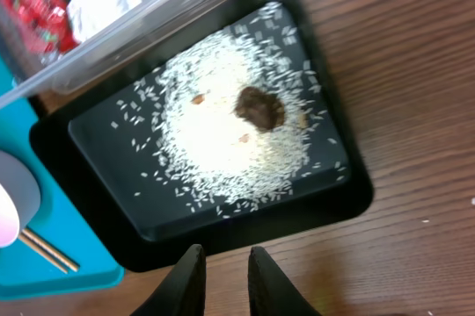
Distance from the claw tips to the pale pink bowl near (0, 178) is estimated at 30.5 cm.
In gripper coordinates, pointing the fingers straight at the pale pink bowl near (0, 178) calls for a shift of 23.4 cm to the left and 7.1 cm down.
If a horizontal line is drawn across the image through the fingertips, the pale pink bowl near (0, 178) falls above it.
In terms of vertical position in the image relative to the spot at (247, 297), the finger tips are further up.
